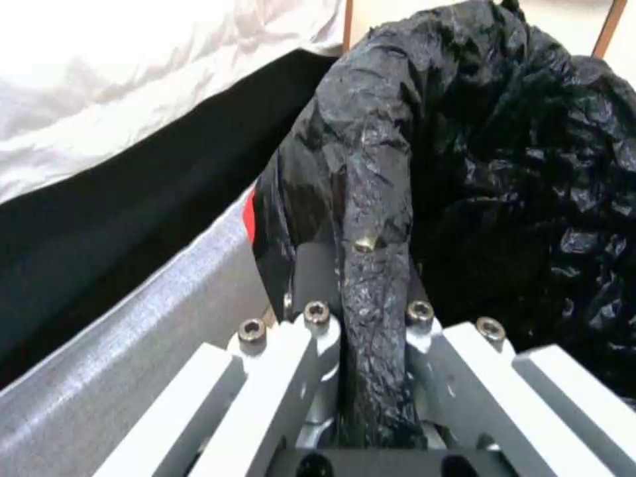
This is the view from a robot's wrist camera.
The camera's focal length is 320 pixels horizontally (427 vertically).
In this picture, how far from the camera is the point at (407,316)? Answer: I'd estimate 9.3 centimetres.
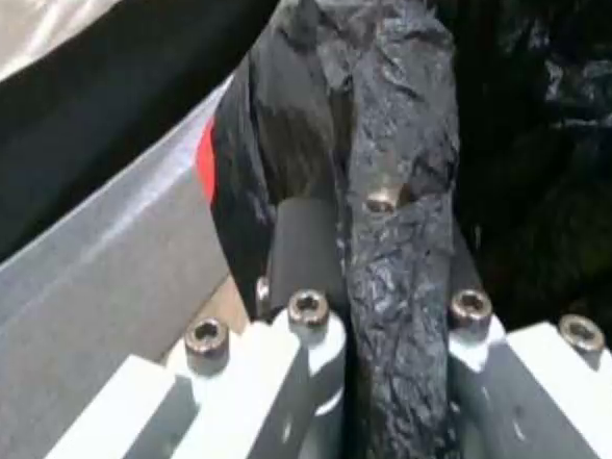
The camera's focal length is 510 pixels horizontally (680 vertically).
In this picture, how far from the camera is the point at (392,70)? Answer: I'd estimate 10.9 centimetres.
